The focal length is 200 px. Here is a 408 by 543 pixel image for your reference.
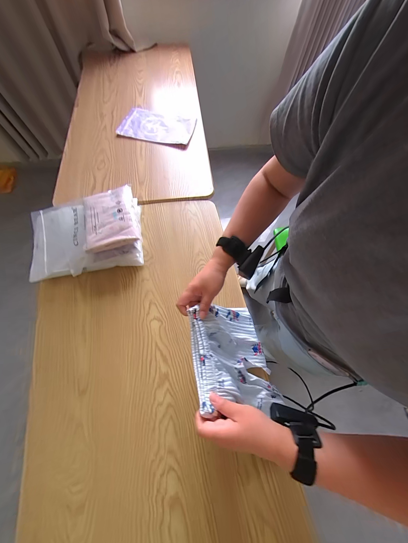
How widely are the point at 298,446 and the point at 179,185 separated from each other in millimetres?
774

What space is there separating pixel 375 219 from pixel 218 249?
9.86 inches

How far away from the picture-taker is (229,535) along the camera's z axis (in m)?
0.39

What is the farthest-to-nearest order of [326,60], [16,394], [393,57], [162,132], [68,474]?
[16,394] > [162,132] > [68,474] > [326,60] > [393,57]

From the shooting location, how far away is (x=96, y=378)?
1.653 feet

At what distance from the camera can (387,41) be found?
13.8 cm

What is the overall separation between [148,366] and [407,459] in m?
0.48

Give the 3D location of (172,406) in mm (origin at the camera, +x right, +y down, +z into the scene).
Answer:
(-77, 332, 475)

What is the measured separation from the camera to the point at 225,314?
1.634 ft

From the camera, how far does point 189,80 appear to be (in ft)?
3.47

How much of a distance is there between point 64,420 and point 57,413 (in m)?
0.02

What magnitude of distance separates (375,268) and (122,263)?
0.58m

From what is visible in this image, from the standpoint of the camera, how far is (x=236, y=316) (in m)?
0.53

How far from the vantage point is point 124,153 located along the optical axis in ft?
2.77

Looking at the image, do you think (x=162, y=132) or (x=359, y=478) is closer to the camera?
(x=359, y=478)

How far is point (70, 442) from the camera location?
436mm

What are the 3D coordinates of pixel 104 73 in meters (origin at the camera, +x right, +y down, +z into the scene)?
(-0.510, -1.011, 1.006)

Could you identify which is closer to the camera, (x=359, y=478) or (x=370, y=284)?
(x=370, y=284)

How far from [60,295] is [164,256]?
314mm

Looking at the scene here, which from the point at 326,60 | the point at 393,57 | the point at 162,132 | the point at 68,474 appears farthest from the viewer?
the point at 162,132

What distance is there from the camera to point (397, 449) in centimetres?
25.2

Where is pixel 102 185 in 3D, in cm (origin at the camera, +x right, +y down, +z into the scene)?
(-39.1, -33.2, 75.6)

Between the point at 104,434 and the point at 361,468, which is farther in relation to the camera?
the point at 104,434
